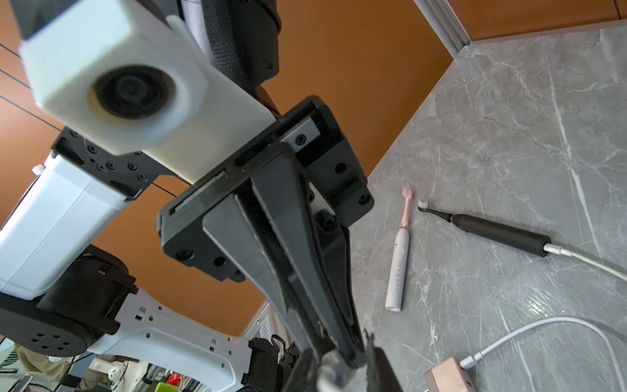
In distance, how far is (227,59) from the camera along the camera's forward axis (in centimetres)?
17.6

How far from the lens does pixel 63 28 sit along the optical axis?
0.075 m

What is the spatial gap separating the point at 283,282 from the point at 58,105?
81 mm

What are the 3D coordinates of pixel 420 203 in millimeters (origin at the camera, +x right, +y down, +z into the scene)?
(195, 12, 516)

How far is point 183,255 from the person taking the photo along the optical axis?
0.481 feet

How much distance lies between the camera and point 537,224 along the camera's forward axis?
0.353 metres

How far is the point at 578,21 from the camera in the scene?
1.547ft

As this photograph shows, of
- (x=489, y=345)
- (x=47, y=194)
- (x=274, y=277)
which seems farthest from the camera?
(x=489, y=345)

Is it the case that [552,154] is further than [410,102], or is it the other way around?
[410,102]

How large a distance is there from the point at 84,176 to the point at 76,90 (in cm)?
19.1

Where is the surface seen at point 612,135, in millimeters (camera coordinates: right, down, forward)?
(375, -71, 330)

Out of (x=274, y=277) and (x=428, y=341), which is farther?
(x=428, y=341)

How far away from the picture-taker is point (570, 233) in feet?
1.045

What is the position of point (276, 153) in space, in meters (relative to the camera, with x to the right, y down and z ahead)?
(-0.015, -0.017, 0.129)

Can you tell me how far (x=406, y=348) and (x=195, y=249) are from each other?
0.381 metres

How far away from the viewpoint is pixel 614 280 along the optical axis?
26.7cm

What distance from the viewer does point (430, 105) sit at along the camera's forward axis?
26.48 inches

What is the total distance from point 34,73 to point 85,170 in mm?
185

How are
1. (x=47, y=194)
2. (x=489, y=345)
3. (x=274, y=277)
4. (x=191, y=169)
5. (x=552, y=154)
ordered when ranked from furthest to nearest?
(x=552, y=154) > (x=489, y=345) > (x=47, y=194) > (x=191, y=169) > (x=274, y=277)

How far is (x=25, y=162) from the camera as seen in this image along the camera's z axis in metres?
0.604

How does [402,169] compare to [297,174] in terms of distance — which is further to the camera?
[402,169]

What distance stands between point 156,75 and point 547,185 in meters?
0.454

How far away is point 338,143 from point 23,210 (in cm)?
26.7
